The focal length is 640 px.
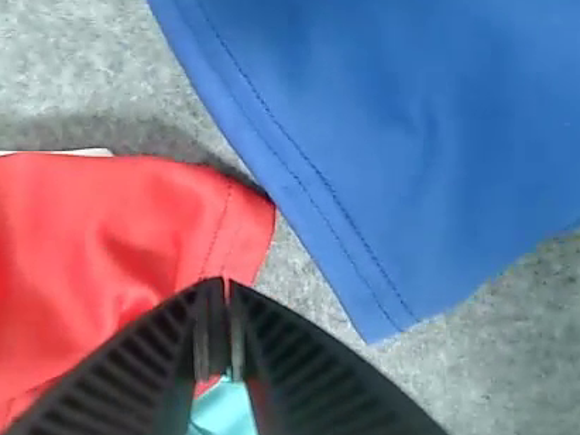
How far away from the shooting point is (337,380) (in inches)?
3.98

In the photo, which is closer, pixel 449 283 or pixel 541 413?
pixel 449 283

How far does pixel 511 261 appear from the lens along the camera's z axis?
8.56 inches

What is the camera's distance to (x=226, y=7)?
187 mm

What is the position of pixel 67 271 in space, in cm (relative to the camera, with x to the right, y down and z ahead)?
(-6.9, 1.7, 19.6)

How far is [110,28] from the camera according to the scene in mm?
204

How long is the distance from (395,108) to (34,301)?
0.423 ft

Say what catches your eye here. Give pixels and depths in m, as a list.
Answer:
- crumpled red shirt [27,271]: 0.197 m

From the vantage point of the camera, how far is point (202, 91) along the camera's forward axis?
196mm

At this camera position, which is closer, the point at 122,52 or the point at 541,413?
the point at 122,52

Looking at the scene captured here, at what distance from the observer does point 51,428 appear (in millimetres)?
88

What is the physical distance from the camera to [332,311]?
23.5 cm

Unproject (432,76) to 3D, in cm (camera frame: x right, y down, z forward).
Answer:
(4.5, -4.5, 20.2)

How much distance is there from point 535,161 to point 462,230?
0.105 ft

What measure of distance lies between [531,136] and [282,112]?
0.081 meters

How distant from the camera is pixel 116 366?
10.3 centimetres

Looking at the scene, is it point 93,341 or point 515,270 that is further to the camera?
point 515,270

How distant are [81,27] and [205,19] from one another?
4.6 cm
